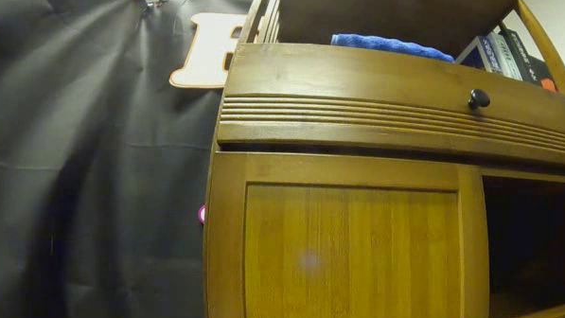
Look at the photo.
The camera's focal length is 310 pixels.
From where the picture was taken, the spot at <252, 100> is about 288 mm away.
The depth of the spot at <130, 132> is 653 mm.
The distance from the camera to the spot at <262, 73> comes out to 302 mm.
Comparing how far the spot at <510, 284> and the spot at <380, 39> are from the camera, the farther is the spot at <510, 284>.
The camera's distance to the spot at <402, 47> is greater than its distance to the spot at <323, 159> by 86 mm.
